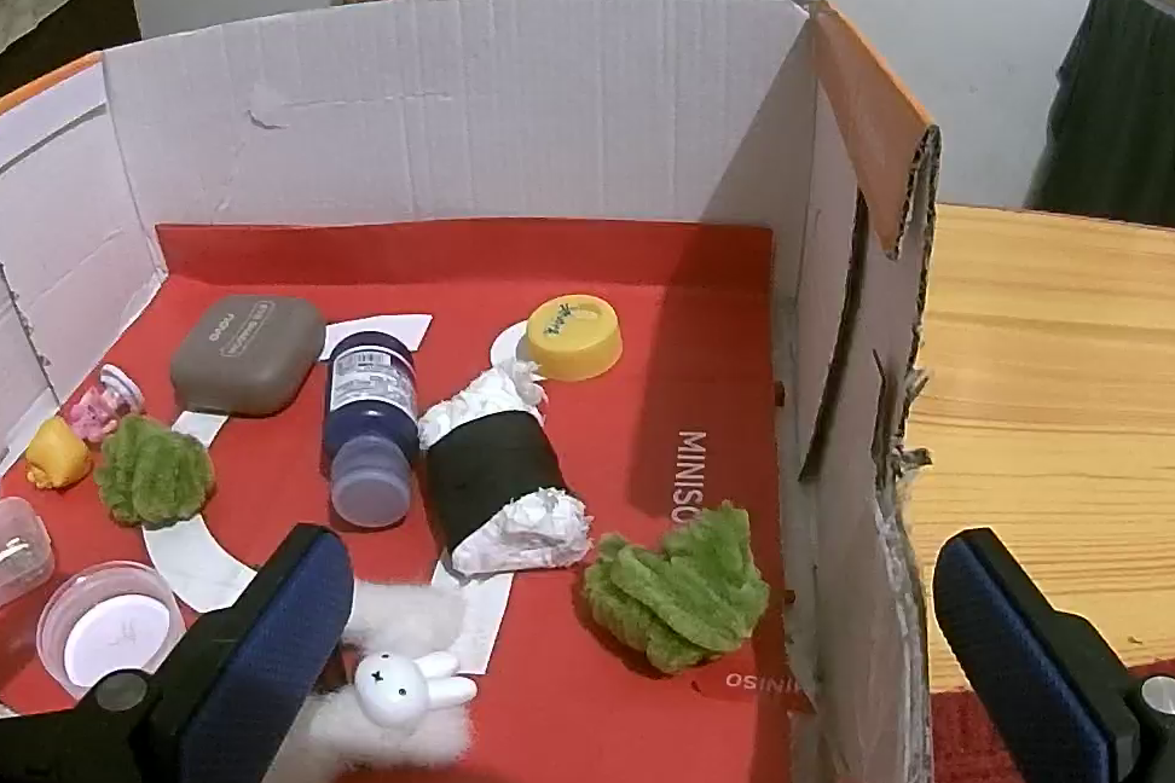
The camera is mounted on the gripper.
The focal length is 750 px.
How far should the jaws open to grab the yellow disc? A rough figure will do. It measures about 1 inch.
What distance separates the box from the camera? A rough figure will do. Somewhere near 9 inches.
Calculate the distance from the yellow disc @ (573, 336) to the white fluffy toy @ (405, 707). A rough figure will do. 5 inches
